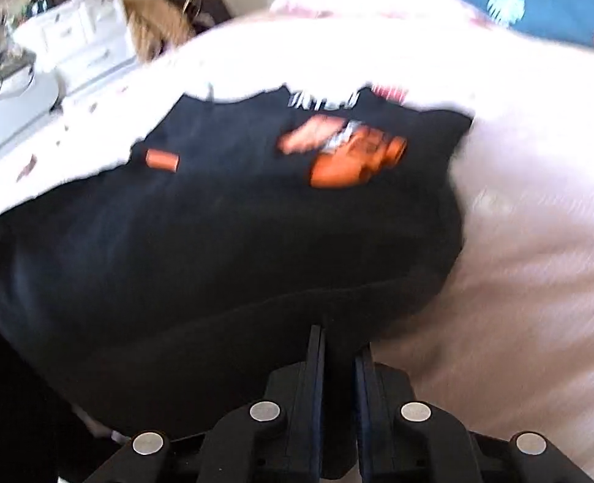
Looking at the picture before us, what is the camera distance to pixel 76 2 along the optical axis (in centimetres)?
125.1

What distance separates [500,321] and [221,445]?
0.171 metres

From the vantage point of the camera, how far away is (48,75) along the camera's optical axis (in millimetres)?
1204

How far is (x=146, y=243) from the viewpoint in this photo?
0.962 feet

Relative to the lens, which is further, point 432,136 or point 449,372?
point 432,136

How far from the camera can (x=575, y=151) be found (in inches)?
12.69

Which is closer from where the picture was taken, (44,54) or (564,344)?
(564,344)

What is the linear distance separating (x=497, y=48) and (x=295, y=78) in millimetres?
437

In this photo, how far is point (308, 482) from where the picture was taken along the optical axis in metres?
0.061

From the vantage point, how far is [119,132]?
552 mm

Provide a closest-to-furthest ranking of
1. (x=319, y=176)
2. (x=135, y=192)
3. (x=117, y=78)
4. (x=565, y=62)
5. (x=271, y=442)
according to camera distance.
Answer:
(x=271, y=442), (x=319, y=176), (x=135, y=192), (x=565, y=62), (x=117, y=78)

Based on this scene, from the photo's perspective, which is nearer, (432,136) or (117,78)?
(432,136)

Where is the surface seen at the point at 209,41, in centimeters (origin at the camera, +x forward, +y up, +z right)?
(88.1, 52.5, -24.4)

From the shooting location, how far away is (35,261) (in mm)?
307

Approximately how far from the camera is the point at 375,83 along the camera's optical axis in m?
0.522

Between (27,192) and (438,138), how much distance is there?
1.890 feet

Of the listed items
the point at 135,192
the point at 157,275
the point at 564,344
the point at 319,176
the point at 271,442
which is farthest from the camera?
the point at 135,192

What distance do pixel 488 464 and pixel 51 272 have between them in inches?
14.14

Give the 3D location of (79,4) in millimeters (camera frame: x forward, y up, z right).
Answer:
(1271, 1081, -1044)

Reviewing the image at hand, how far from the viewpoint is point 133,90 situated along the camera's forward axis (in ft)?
2.384

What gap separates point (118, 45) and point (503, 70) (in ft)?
5.802

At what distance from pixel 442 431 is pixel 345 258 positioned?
17.7 centimetres

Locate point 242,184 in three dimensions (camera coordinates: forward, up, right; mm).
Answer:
(341, 52, -51)
